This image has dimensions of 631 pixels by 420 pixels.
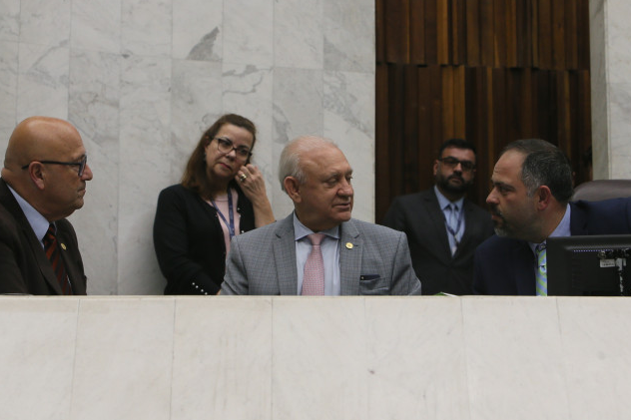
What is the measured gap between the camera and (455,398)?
2118 millimetres

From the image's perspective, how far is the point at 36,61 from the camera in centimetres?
496

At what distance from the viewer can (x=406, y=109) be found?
575cm

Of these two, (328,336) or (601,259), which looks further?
(601,259)

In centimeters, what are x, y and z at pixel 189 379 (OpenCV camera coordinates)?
(-28, 38, 209)

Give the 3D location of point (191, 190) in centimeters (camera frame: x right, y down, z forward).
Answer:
(-63, -10, 469)

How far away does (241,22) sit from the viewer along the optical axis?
5241 millimetres

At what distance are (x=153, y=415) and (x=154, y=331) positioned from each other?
19cm

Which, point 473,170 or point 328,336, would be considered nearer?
point 328,336

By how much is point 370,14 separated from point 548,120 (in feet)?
4.56

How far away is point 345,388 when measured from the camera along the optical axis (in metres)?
2.11

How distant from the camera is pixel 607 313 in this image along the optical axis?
2.22m

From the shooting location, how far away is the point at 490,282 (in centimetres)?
361

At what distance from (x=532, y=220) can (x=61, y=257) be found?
1716mm

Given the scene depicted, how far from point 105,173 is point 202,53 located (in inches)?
33.7

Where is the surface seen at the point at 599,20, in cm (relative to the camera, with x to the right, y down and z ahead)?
(174, -116, 568)

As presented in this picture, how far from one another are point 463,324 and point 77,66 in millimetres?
3418

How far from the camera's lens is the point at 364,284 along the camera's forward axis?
3.15 meters

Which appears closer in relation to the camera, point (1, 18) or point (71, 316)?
point (71, 316)

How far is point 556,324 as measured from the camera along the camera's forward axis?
2.20 metres

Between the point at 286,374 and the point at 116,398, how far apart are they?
0.38m

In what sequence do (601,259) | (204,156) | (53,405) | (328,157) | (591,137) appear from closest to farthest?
(53,405) < (601,259) < (328,157) < (204,156) < (591,137)

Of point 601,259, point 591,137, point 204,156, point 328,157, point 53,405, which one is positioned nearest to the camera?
point 53,405
